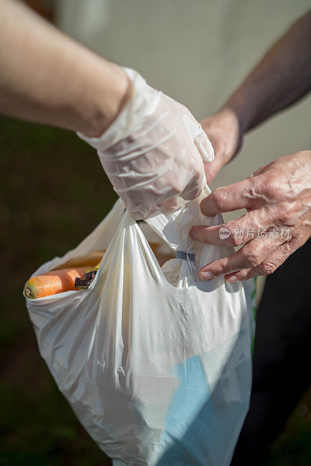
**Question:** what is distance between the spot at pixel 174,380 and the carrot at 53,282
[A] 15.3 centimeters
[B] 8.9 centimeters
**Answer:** A

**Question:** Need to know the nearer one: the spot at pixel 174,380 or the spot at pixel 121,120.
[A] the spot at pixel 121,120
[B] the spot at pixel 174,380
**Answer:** A

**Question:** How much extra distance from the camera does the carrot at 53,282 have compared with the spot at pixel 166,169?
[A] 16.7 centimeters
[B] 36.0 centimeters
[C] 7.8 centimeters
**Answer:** C

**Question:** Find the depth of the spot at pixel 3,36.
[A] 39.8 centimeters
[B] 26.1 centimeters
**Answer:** A

